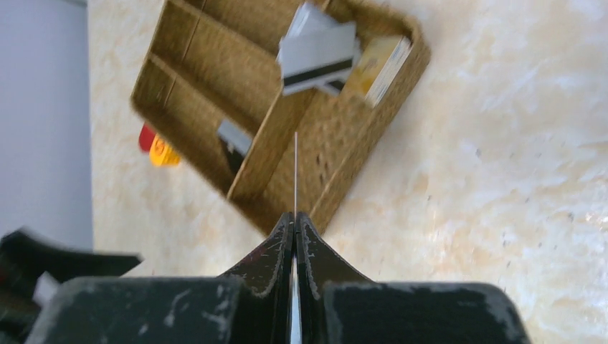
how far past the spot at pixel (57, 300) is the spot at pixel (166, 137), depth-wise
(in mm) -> 407 millimeters
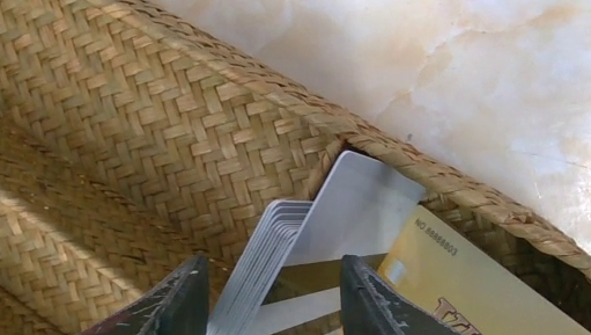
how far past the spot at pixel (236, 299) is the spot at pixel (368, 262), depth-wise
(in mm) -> 49 millimeters
